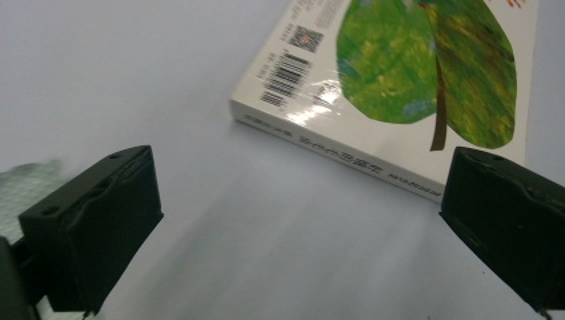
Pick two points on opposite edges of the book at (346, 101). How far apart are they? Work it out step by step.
Physical size ≈ 14.3 cm
Edges: (231, 101), (528, 101)
Size in pixels = 528 − 231 = 297 px
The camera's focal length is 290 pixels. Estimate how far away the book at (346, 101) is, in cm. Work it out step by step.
Distance = focal length × physical size ÷ size in pixels = 290 × 14.3 ÷ 297 = 14.0 cm
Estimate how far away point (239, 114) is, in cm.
13.9
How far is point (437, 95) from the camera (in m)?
0.14
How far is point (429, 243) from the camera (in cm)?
12.6
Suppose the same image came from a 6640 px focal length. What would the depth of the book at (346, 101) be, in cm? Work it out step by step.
Distance = focal length × physical size ÷ size in pixels = 6640 × 14.3 ÷ 297 = 319.7 cm
